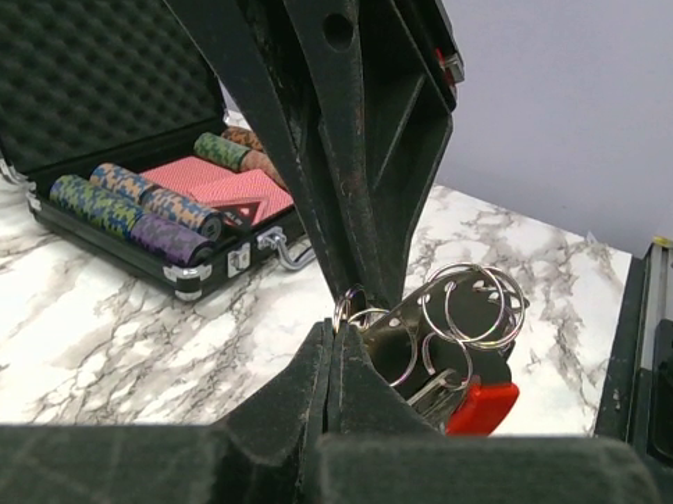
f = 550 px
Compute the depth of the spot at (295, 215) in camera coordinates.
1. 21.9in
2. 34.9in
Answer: 1.
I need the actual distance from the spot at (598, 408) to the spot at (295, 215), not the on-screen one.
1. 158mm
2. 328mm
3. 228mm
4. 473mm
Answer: 2.
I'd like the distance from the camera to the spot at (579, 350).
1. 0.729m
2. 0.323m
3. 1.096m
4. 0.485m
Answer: 4.
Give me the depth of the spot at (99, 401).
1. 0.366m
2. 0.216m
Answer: 1.
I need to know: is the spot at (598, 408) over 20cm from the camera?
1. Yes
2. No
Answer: 1.
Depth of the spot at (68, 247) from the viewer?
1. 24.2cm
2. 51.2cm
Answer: 2.
